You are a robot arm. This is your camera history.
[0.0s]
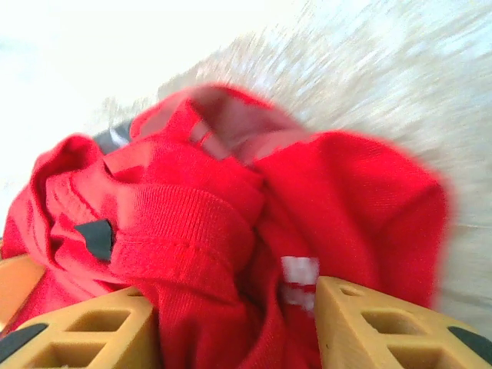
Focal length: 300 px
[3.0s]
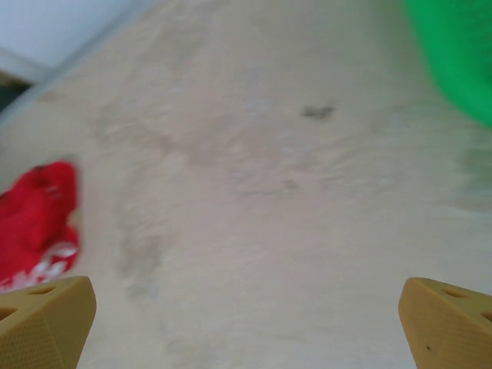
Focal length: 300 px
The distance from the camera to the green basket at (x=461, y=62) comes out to 15 cm.
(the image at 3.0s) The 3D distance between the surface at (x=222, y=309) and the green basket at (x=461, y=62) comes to 28 cm.
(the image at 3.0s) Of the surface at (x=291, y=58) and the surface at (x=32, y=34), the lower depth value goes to the surface at (x=291, y=58).
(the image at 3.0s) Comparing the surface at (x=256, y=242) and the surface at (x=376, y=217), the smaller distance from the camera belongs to the surface at (x=376, y=217).
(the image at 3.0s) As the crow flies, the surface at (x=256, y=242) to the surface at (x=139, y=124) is 24 cm.
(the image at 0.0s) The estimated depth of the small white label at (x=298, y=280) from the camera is 9 cm.
